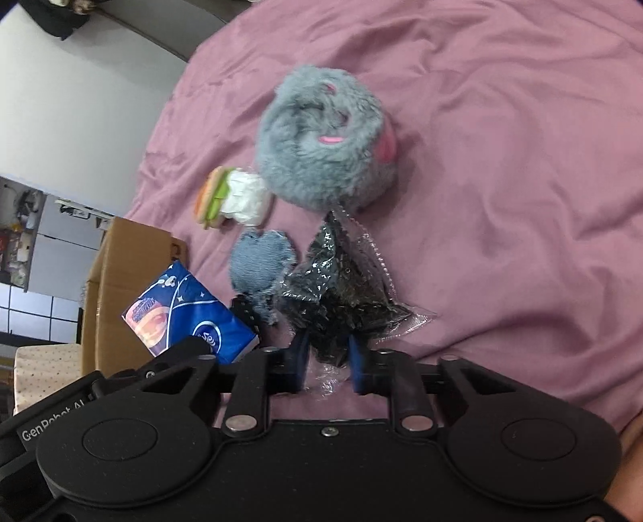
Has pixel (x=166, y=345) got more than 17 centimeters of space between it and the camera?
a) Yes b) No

b) No

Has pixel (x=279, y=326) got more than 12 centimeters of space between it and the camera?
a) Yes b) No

a) Yes

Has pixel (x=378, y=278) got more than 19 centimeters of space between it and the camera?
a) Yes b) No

b) No

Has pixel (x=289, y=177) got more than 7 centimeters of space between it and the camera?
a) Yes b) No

a) Yes

